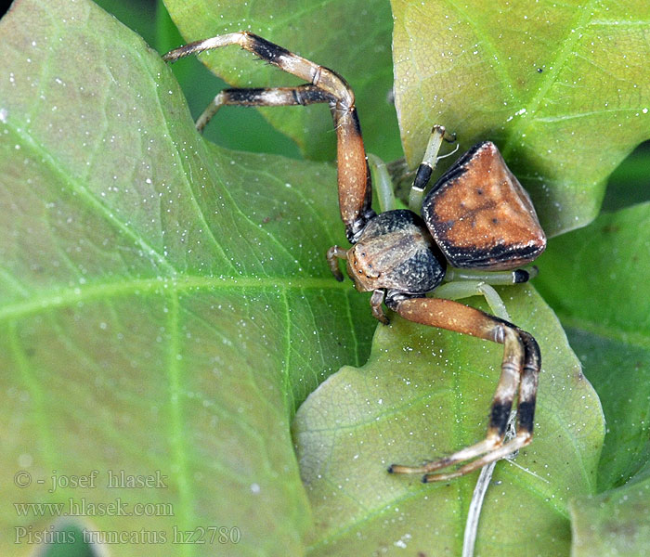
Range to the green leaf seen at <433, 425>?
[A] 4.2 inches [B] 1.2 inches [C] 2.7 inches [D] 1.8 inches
[B] 1.2 inches

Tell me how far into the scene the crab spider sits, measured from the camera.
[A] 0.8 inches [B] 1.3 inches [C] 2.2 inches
[B] 1.3 inches

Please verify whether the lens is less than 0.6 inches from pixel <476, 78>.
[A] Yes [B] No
[B] No

